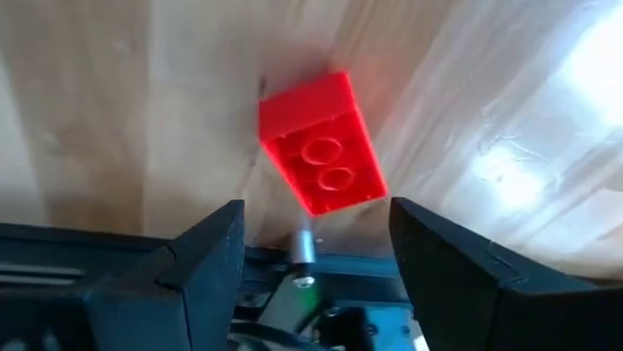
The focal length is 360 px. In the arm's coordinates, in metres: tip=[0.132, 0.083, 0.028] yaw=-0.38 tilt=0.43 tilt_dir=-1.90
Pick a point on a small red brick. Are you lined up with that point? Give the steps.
Small red brick: pixel (322, 158)
Going straight down, the gripper lands at: (316, 163)
Gap right in the image ≈ 0.003 m
Gap up in the image ≈ 0.001 m
Image right, in the arm's axes = (cos(yaw), sin(yaw)) = (cos(-0.38), sin(-0.38)) = (0.929, -0.371)
Image up, in the arm's axes = (-sin(yaw), cos(yaw)) = (0.371, 0.929)
Move = gap right × image right + gap up × image up = 0.003 × (0.929, -0.371) + 0.001 × (0.371, 0.929) = (0.003, 0.000) m
Target = tip + move = (0.132, 0.083) + (0.003, 0.000) = (0.135, 0.083) m
Length of the move = √(0.003² + 0.000²) = 0.003 m
Lined up (within 0.02 m)? 0.003 < 0.02, so yes
